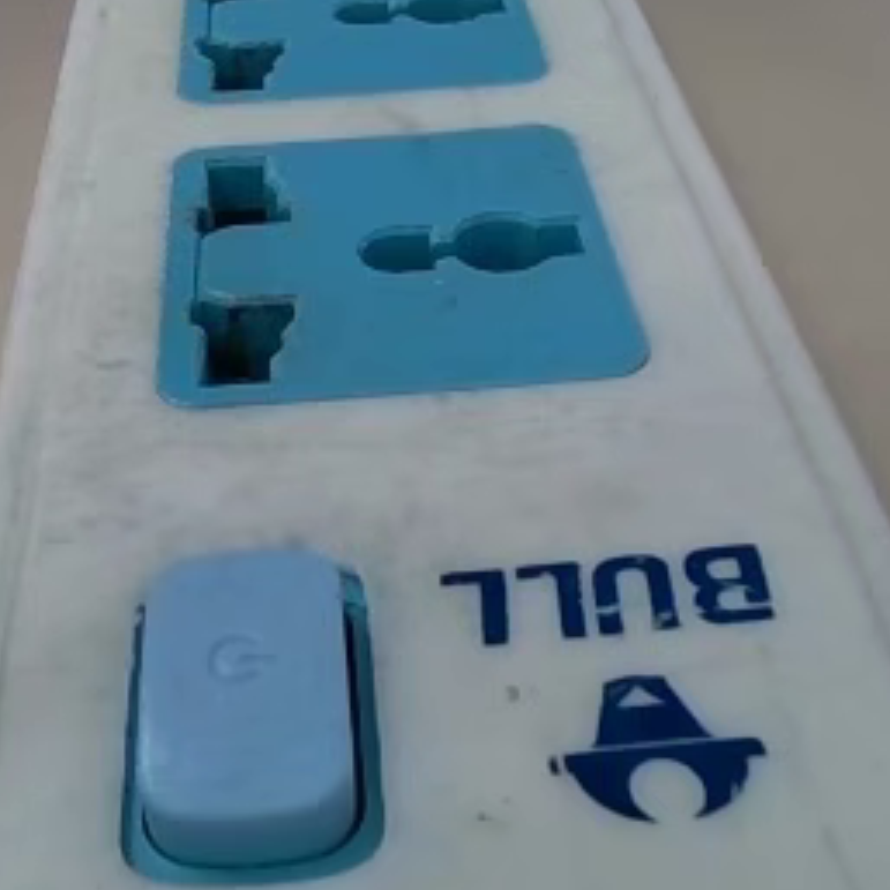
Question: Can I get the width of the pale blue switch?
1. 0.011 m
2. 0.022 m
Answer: 1. 0.011 m

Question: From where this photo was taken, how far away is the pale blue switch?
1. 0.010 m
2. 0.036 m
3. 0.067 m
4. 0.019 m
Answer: 3. 0.067 m

